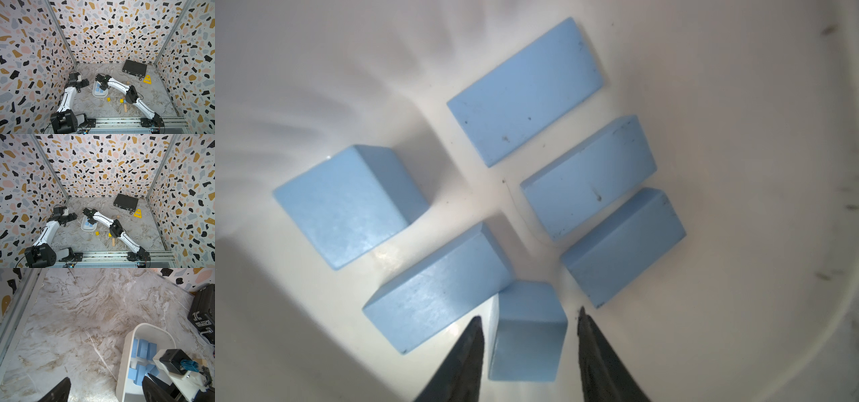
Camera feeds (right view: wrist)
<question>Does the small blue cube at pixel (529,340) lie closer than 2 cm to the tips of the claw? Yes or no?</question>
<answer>Yes</answer>
